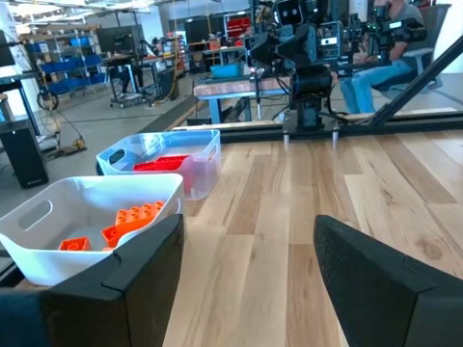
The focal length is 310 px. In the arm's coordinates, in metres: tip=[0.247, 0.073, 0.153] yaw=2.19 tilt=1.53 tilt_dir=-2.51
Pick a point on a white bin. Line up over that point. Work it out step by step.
White bin: pixel (72, 208)
Going straight down, the gripper lands: below the image
Error right in the image ≈ -0.258 m
Error up in the image ≈ 0.309 m
Image right, in the arm's axes = (cos(yaw), sin(yaw)) = (cos(2.19), sin(2.19)) = (-0.580, 0.814)
Image up, in the arm's axes = (-sin(yaw), cos(yaw)) = (-0.814, -0.580)
Move = error right × image right + error up × image up = -0.258 × (-0.580, 0.814) + 0.309 × (-0.814, -0.580) = (-0.102, -0.389) m
New position = tip + move = (0.247, 0.073) + (-0.102, -0.389) = (0.145, -0.316) m
Length of the move = √((-0.102)² + (-0.389)²) = 0.402 m
Lined up before moving (within 0.02 m)? 0.402 ≥ 0.02, so no
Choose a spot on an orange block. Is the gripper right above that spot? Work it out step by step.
Orange block: pixel (79, 244)
Going straight down, the gripper lands: below the image
Error right in the image ≈ -0.217 m
Error up in the image ≈ 0.233 m
Image right, in the arm's axes = (cos(yaw), sin(yaw)) = (cos(2.19), sin(2.19)) = (-0.580, 0.814)
Image up, in the arm's axes = (-sin(yaw), cos(yaw)) = (-0.814, -0.580)
Move = error right × image right + error up × image up = -0.217 × (-0.580, 0.814) + 0.233 × (-0.814, -0.580) = (-0.064, -0.312) m
New position = tip + move = (0.247, 0.073) + (-0.064, -0.312) = (0.183, -0.239) m
Length of the move = √((-0.064)² + (-0.312)²) = 0.318 m
Lined up (within 0.02 m)? 0.318 ≥ 0.02, so no
